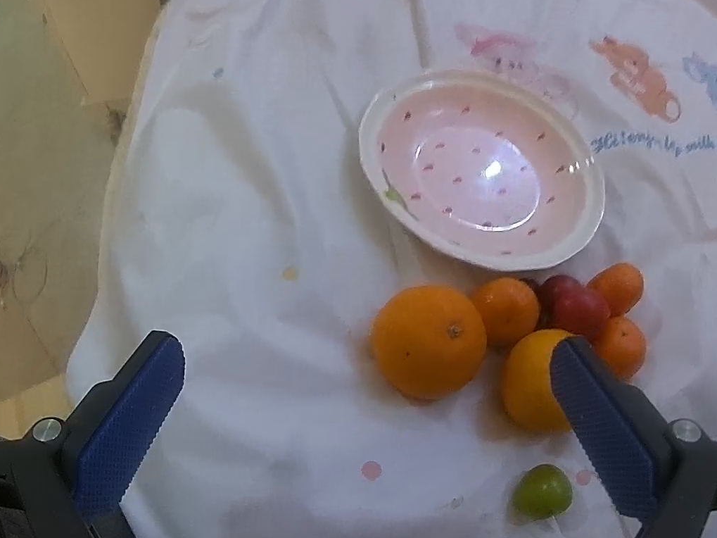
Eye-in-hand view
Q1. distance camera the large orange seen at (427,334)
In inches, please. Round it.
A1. It's roughly 8 inches from the lens.

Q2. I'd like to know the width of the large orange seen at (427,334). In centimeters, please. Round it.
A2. Looks like 6 centimeters.

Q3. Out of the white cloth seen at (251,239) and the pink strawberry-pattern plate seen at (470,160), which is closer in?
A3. The white cloth is nearer.

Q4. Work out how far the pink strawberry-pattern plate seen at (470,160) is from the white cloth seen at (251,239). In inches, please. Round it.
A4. Straight line: 7 inches.

